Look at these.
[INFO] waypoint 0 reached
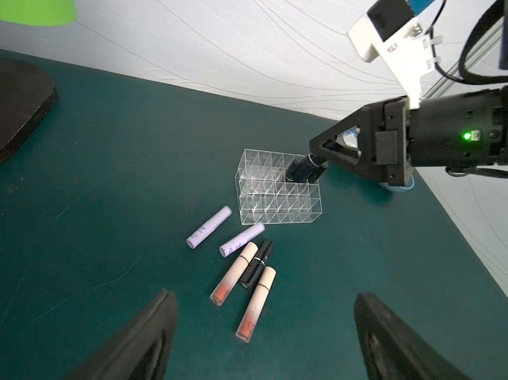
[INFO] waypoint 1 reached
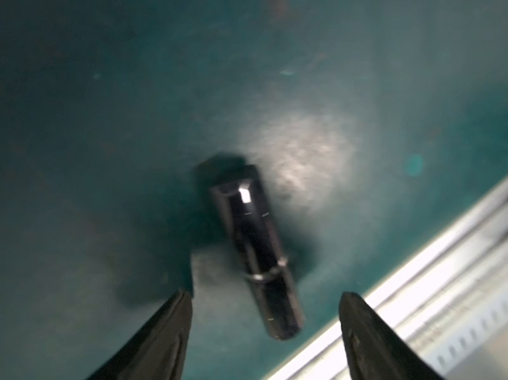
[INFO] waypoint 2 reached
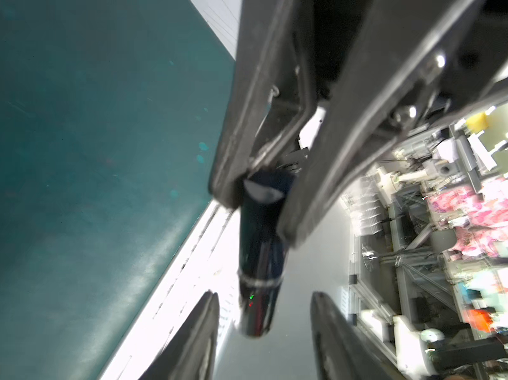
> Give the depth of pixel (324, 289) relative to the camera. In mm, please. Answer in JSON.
{"value_mm": 550}
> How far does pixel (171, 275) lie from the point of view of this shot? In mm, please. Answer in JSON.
{"value_mm": 309}
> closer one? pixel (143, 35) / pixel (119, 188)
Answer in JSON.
{"value": "pixel (119, 188)"}
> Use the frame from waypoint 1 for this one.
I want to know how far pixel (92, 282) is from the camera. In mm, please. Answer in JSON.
{"value_mm": 92}
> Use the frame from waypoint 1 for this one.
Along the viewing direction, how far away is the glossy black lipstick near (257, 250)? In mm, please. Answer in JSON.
{"value_mm": 87}
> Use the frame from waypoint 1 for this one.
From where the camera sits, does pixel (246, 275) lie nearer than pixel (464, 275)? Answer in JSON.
{"value": true}
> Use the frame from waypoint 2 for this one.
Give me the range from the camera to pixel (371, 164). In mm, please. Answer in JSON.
{"value_mm": 79}
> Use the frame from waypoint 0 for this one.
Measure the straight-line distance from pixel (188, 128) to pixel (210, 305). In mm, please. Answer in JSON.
{"value_mm": 308}
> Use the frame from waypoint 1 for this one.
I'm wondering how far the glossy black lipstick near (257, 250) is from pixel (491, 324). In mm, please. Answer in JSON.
{"value_mm": 232}
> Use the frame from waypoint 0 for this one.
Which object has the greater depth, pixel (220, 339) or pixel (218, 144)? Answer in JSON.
{"value": "pixel (218, 144)"}
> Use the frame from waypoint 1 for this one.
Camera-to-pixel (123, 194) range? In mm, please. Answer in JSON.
{"value_mm": 83}
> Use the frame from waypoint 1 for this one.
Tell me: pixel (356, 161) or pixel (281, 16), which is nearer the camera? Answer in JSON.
{"value": "pixel (281, 16)"}
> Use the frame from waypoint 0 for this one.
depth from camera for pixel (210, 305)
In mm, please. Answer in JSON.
{"value_mm": 285}
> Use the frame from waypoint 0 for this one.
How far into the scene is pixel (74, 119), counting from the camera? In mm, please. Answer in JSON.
{"value_mm": 365}
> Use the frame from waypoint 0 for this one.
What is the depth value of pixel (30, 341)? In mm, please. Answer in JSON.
{"value_mm": 222}
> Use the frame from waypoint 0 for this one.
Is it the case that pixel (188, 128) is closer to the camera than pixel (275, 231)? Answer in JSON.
{"value": false}
